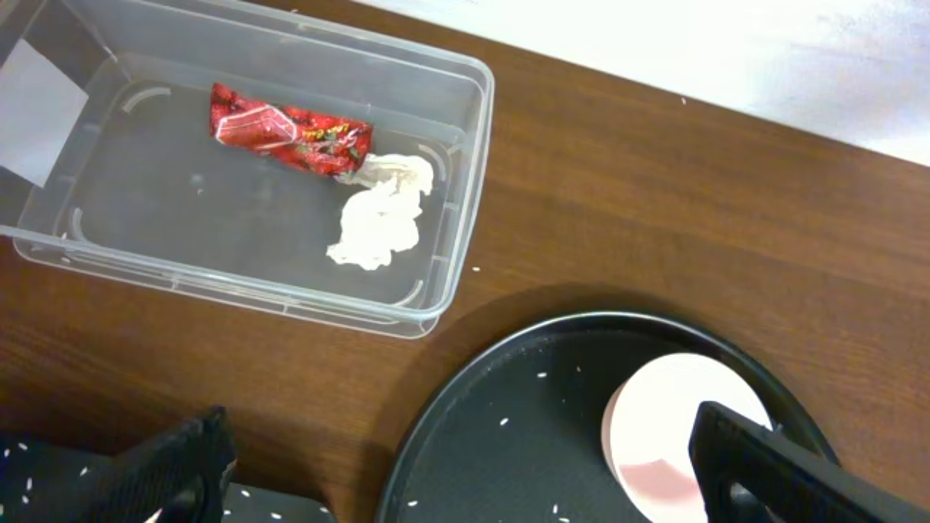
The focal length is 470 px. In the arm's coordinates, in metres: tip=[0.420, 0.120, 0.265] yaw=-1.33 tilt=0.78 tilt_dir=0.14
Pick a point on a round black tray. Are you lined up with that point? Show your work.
Round black tray: at (499, 458)
Where the gripper would land if lowered vertically: (427, 420)
Gap right in the picture ~ 0.054 m
Gap up in the picture ~ -0.027 m
Picture right, in the arm's axes = (cos(yaw), sin(yaw)) = (cos(-1.33), sin(-1.33)) = (0.238, -0.971)
Picture up, in the arm's axes = (-sin(yaw), cos(yaw)) = (0.971, 0.238)
Move = gap right * picture right + gap up * picture up = 0.054 * (0.238, -0.971) + (-0.027) * (0.971, 0.238) = (-0.013, -0.059) m
Target = tip + move = (0.420, 0.120) + (-0.013, -0.059) = (0.407, 0.061) m
Distance to move = sqrt((-0.013)**2 + (-0.059)**2) = 0.060 m
Lined up (within 0.02 m)? 0.060 >= 0.02, so no
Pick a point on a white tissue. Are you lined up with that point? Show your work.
White tissue: at (382, 211)
Where the gripper would land if lowered vertically: (427, 420)
Gap right in the picture ~ -0.041 m
Gap up in the picture ~ 0.152 m
Picture right, in the arm's axes = (cos(yaw), sin(yaw)) = (cos(-1.33), sin(-1.33)) = (0.238, -0.971)
Picture up, in the arm's axes = (-sin(yaw), cos(yaw)) = (0.971, 0.238)
Move = gap right * picture right + gap up * picture up = -0.041 * (0.238, -0.971) + 0.152 * (0.971, 0.238) = (0.138, 0.076) m
Target = tip + move = (0.420, 0.120) + (0.138, 0.076) = (0.558, 0.196) m
Distance to move = sqrt(0.138**2 + 0.076**2) = 0.158 m
Lined up (within 0.02 m)? 0.158 >= 0.02, so no
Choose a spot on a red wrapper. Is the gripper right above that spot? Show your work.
Red wrapper: at (317, 143)
Where the gripper would land if lowered vertically: (427, 420)
Gap right in the picture ~ -0.097 m
Gap up in the picture ~ 0.211 m
Picture right, in the arm's axes = (cos(yaw), sin(yaw)) = (cos(-1.33), sin(-1.33)) = (0.238, -0.971)
Picture up, in the arm's axes = (-sin(yaw), cos(yaw)) = (0.971, 0.238)
Move = gap right * picture right + gap up * picture up = -0.097 * (0.238, -0.971) + 0.211 * (0.971, 0.238) = (0.182, 0.144) m
Target = tip + move = (0.420, 0.120) + (0.182, 0.144) = (0.602, 0.264) m
Distance to move = sqrt(0.182**2 + 0.144**2) = 0.232 m
Lined up (within 0.02 m)? 0.232 >= 0.02, so no
